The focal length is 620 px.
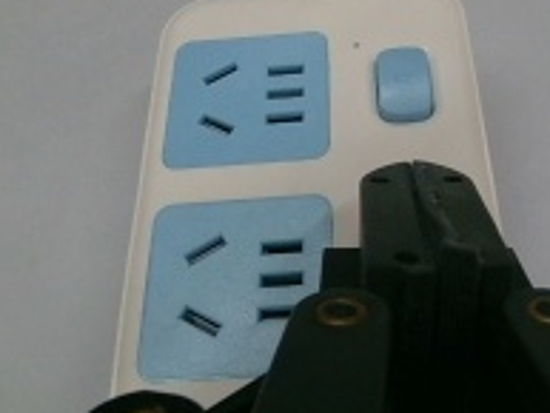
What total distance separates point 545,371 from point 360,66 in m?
0.087

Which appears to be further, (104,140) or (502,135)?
(104,140)

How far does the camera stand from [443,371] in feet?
0.251

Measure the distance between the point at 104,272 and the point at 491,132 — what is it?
10.1cm

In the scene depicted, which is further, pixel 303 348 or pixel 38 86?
pixel 38 86

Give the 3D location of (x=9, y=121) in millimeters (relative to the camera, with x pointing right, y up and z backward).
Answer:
(-72, 23, -183)

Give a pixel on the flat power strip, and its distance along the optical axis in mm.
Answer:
[306, 158], 124 mm

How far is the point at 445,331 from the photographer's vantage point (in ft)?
0.250

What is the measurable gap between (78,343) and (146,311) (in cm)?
4.0

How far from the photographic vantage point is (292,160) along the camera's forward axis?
124 millimetres

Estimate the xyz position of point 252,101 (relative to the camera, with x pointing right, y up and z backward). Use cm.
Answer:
(-0.4, 2.2, -13.3)

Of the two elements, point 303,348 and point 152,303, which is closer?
point 303,348

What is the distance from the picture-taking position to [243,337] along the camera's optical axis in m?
0.109

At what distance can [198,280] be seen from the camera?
0.116 meters

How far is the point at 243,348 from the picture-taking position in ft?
0.352

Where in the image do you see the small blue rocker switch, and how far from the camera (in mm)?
(403, 84), 126 mm

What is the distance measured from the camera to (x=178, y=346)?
4.34 inches

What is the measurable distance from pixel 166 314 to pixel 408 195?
0.049m

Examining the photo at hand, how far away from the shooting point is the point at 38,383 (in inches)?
5.66
